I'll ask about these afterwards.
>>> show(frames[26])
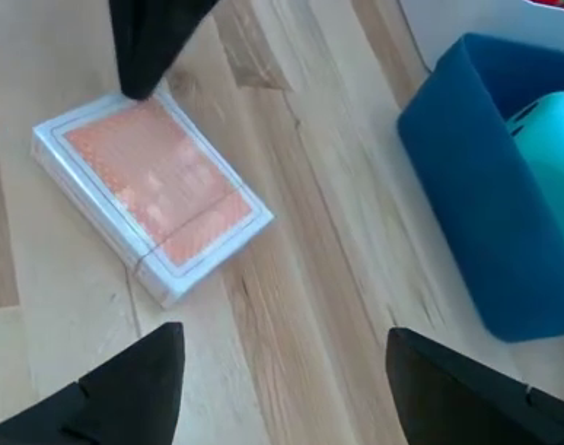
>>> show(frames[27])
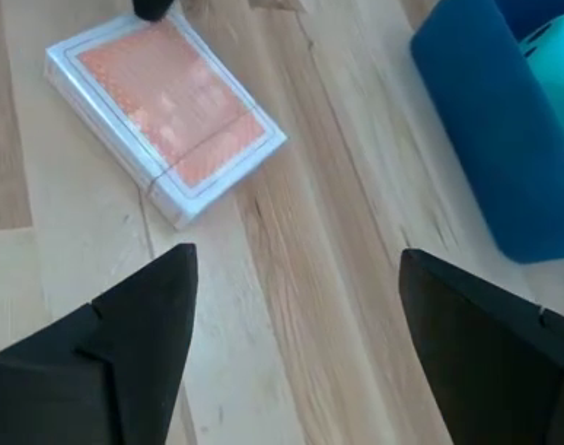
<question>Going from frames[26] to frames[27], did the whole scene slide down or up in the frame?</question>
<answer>up</answer>
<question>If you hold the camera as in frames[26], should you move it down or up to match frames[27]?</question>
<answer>down</answer>
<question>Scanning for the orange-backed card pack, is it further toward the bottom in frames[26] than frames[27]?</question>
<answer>yes</answer>
